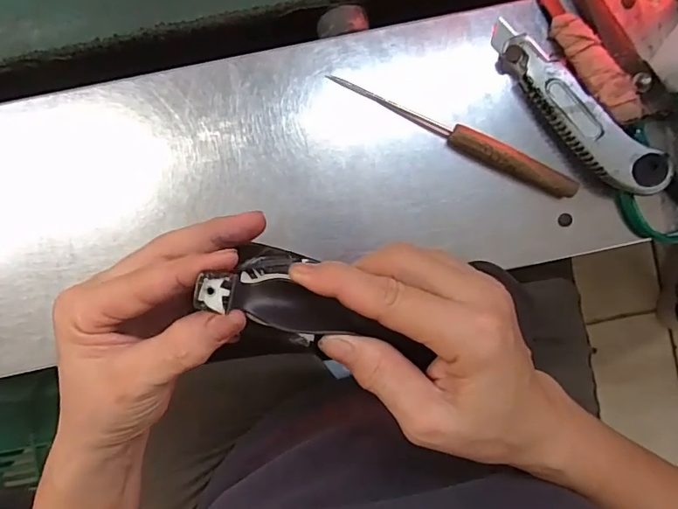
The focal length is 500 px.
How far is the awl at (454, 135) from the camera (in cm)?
37.0
